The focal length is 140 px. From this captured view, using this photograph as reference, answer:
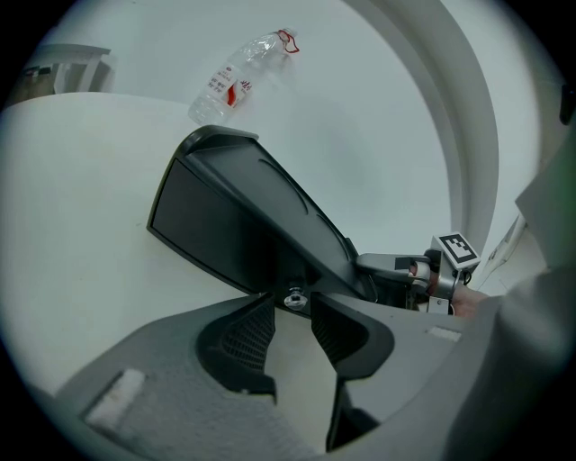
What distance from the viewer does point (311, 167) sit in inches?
14.25

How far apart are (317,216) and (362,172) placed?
0.318 meters

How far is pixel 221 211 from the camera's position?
67mm

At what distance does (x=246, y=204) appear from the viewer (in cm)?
6.8

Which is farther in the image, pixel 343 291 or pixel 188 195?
pixel 343 291

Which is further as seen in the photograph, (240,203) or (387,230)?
(387,230)

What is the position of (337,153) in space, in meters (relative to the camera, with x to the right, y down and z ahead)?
(0.137, -0.212, 0.339)

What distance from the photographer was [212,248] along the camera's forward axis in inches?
3.23

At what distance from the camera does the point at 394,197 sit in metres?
0.391

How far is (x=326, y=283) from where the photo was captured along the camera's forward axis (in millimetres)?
113

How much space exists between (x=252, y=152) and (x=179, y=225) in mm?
95

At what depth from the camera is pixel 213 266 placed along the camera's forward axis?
0.093 meters

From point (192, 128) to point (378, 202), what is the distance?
55.4cm

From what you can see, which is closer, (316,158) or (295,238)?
(295,238)

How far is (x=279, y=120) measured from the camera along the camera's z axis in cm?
29.2

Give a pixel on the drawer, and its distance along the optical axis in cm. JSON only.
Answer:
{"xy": [225, 235], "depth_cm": 7.6}

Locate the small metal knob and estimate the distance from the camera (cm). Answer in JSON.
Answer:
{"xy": [292, 299], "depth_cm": 9.9}

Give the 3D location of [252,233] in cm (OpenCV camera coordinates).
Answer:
(-2.1, 0.3, 7.8)

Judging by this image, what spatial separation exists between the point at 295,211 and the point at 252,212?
56 millimetres
